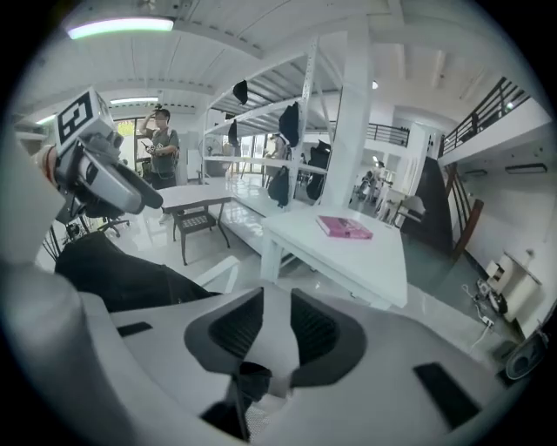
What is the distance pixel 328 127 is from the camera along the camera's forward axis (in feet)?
3.026

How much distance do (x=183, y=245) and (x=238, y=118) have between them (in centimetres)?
138.0

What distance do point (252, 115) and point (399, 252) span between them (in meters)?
1.434

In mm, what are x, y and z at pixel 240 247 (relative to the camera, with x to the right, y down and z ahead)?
(-547, 324, 1689)

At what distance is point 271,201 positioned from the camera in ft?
4.532

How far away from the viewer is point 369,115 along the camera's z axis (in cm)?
85.3

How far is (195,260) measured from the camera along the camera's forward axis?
1.313 metres

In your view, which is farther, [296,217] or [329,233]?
[296,217]

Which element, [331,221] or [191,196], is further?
[191,196]

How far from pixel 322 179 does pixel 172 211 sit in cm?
158.1

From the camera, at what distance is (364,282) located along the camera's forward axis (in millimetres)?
315

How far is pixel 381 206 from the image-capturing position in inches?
98.31

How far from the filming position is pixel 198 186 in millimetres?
1462

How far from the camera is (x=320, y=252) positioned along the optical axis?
414 millimetres

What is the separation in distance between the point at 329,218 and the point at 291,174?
1.292 feet

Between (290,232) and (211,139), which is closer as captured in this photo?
(290,232)

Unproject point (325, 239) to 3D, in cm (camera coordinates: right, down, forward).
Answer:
(17.6, 6.1, 50.0)

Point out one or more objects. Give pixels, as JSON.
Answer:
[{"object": "clothing", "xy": [122, 269]}, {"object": "person", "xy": [161, 138]}]
